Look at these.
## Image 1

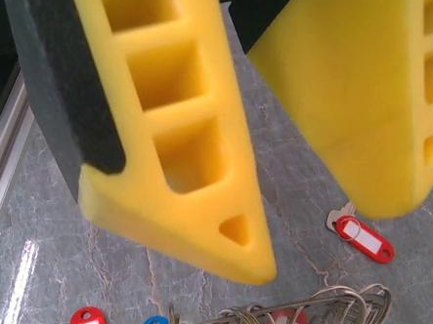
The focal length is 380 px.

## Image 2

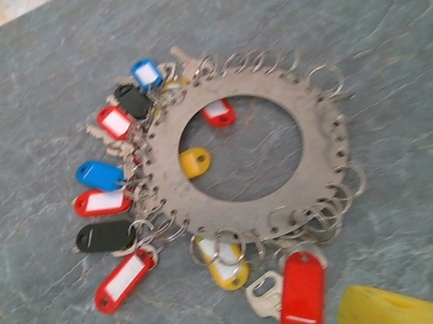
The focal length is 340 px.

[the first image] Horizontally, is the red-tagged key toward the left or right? right
